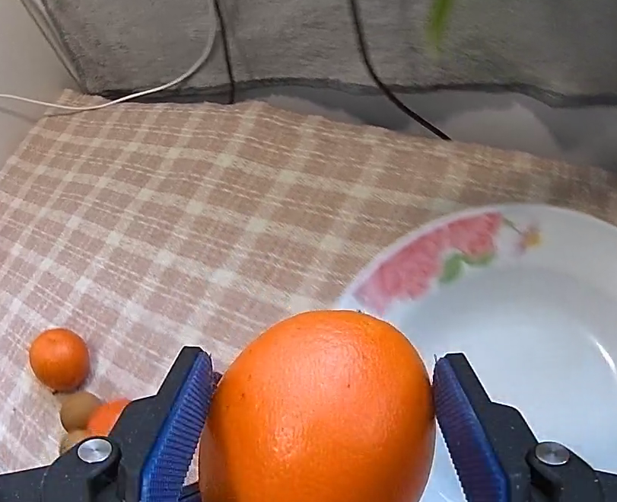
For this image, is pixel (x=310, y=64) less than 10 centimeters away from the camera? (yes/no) no
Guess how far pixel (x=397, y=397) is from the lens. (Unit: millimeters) about 107 millimeters
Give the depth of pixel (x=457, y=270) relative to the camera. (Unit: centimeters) about 20 centimeters
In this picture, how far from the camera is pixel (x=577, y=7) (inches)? about 7 inches
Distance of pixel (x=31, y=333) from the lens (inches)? about 11 inches
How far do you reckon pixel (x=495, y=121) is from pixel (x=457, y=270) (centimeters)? about 13 centimeters
